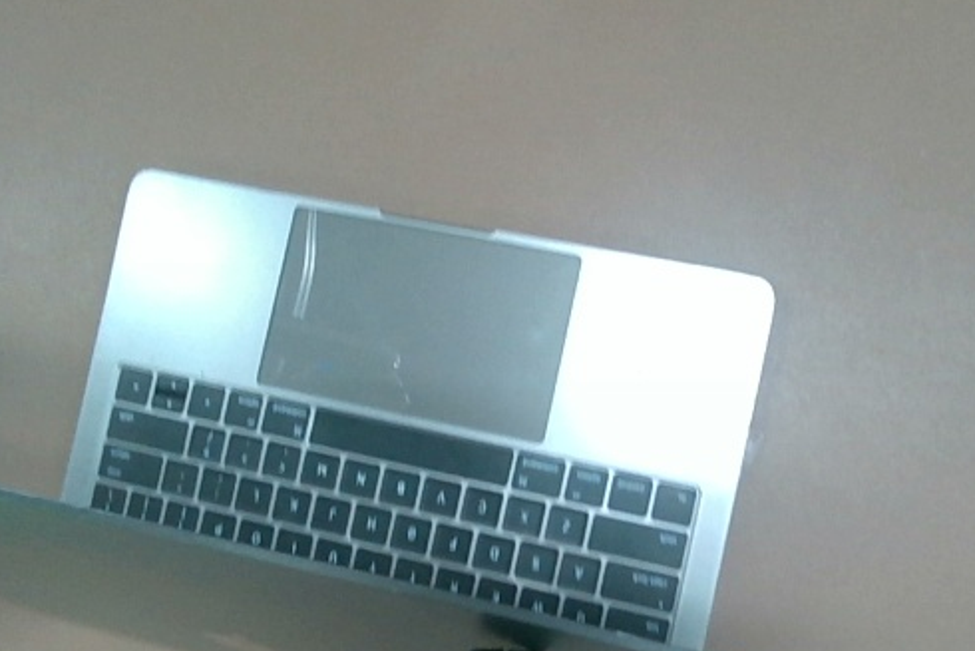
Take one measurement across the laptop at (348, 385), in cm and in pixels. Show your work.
Actual size ≈ 30.4 cm
Endpoints: (97, 333), (740, 467)
Size in the image = √((740 - 97)² + (467 - 333)²) = 657 px
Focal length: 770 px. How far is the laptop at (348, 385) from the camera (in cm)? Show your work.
Depth = focal length · actual size / size in the image = 770 · 30.4 / 657 = 35.6 cm
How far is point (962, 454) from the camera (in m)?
0.320
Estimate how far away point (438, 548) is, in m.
0.335
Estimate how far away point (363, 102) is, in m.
0.360
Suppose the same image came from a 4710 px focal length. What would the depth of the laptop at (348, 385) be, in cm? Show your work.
Depth = focal length · actual size / size in the image = 4710 · 30.4 / 657 = 217.9 cm
